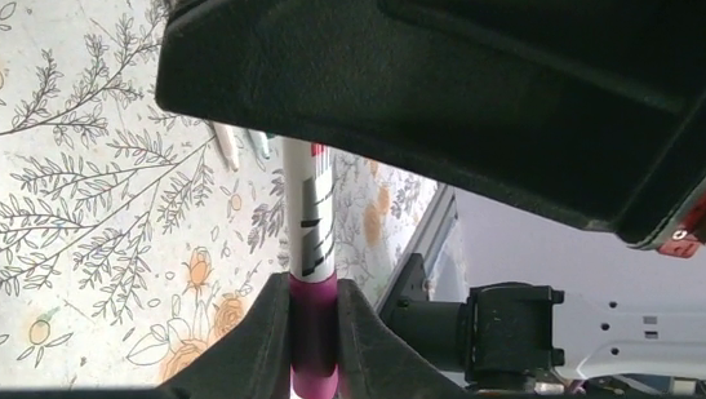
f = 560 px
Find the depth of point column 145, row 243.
0.237 m
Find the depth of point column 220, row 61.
0.085 m
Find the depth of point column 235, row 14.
0.082 m
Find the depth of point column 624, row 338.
0.407 m
